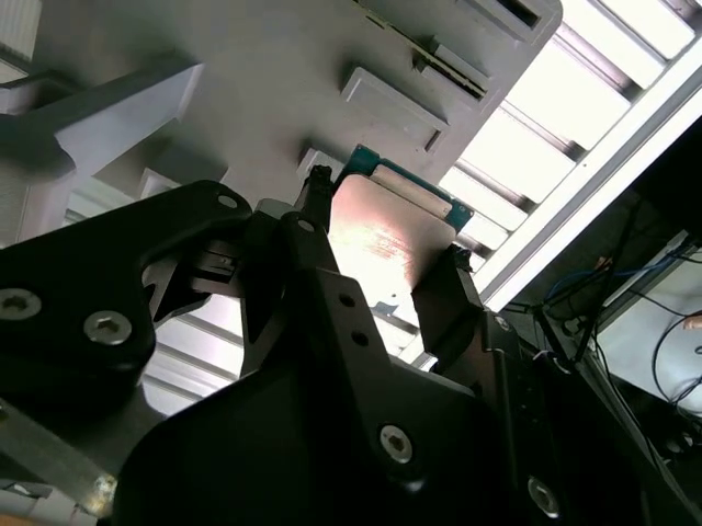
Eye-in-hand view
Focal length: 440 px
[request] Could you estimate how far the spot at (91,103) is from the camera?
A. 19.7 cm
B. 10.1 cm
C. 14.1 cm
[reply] C. 14.1 cm
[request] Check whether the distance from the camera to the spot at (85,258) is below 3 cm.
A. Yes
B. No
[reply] B. No
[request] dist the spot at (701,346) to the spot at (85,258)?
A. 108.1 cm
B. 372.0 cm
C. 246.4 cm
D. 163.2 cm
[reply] D. 163.2 cm
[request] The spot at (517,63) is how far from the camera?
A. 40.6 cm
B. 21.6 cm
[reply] B. 21.6 cm
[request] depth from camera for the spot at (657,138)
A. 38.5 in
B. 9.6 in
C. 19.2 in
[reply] B. 9.6 in
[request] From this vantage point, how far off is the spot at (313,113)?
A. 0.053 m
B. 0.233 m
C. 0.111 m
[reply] B. 0.233 m
